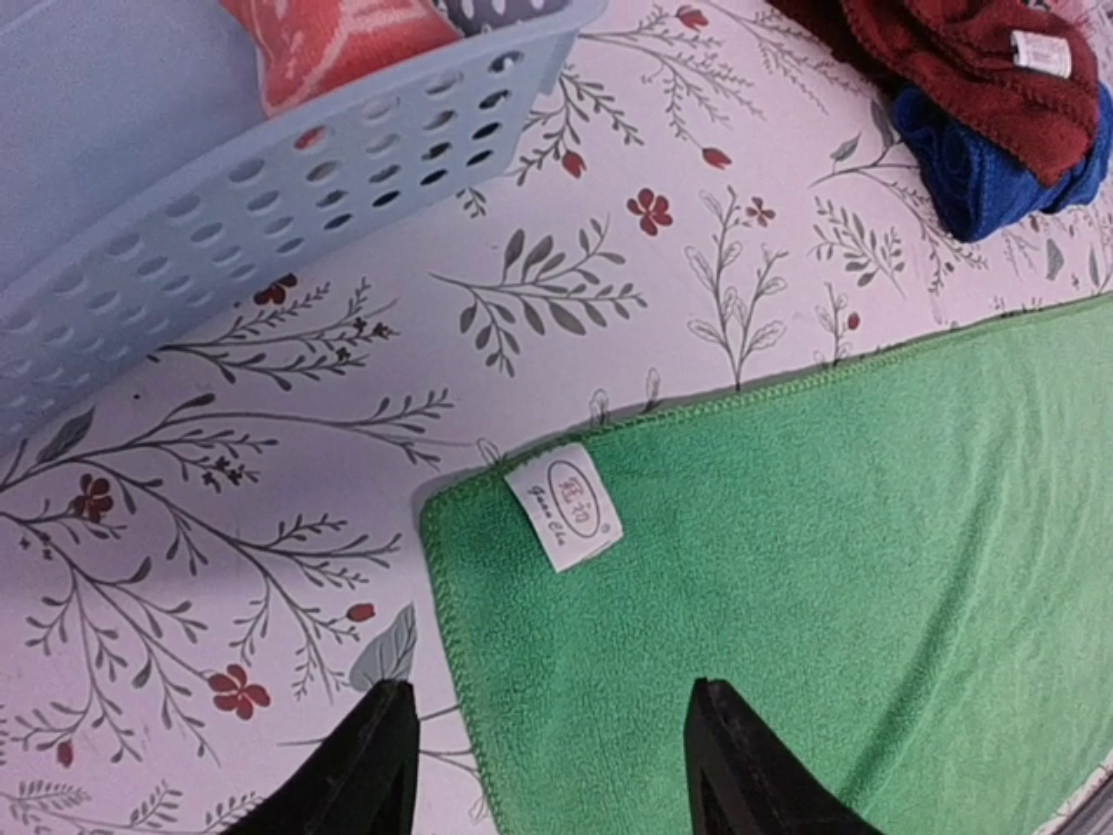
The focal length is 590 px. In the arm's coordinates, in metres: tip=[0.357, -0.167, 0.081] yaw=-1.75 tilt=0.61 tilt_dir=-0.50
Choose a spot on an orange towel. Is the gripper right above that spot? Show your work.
Orange towel: pixel (319, 44)
Spot straight below the gripper: (498, 618)
Error right in the picture ≈ -0.055 m
Error up in the picture ≈ 0.145 m
Picture right, in the arm's axes = (cos(yaw), sin(yaw)) = (cos(-1.75), sin(-1.75)) = (-0.178, -0.984)
Picture up, in the arm's axes = (-sin(yaw), cos(yaw)) = (0.984, -0.178)
Move = error right × picture right + error up × picture up = -0.055 × (-0.178, -0.984) + 0.145 × (0.984, -0.178) = (0.152, 0.028) m
New position = tip + move = (0.357, -0.167) + (0.152, 0.028) = (0.509, -0.139) m
Distance to move = √(0.152² + 0.028²) = 0.155 m
Lined up (within 0.02 m)? 0.155 ≥ 0.02, so no
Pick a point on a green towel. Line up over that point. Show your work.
Green towel: pixel (872, 543)
Spot straight below the gripper: (498, 618)
Error right in the picture ≈ 0.141 m
Error up in the picture ≈ 0.014 m
Picture right, in the arm's axes = (cos(yaw), sin(yaw)) = (cos(-1.75), sin(-1.75)) = (-0.178, -0.984)
Picture up, in the arm's axes = (-sin(yaw), cos(yaw)) = (0.984, -0.178)
Move = error right × picture right + error up × picture up = 0.141 × (-0.178, -0.984) + 0.014 × (0.984, -0.178) = (-0.011, -0.141) m
New position = tip + move = (0.357, -0.167) + (-0.011, -0.141) = (0.346, -0.308) m
Distance to move = √((-0.011)² + (-0.141)²) = 0.141 m
Lined up already (within 0.02 m)? 0.141 ≥ 0.02, so no
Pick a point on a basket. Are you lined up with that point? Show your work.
Basket: pixel (419, 131)
Spot straight below the gripper: (498, 618)
Error right in the picture ≈ -0.027 m
Error up in the picture ≈ 0.119 m
Picture right, in the arm's axes = (cos(yaw), sin(yaw)) = (cos(-1.75), sin(-1.75)) = (-0.178, -0.984)
Picture up, in the arm's axes = (-sin(yaw), cos(yaw)) = (0.984, -0.178)
Move = error right × picture right + error up × picture up = -0.027 × (-0.178, -0.984) + 0.119 × (0.984, -0.178) = (0.122, 0.005) m
New position = tip + move = (0.357, -0.167) + (0.122, 0.005) = (0.479, -0.162) m
Distance to move = √(0.122² + 0.005²) = 0.122 m
Lined up (within 0.02 m)? 0.122 ≥ 0.02, so no
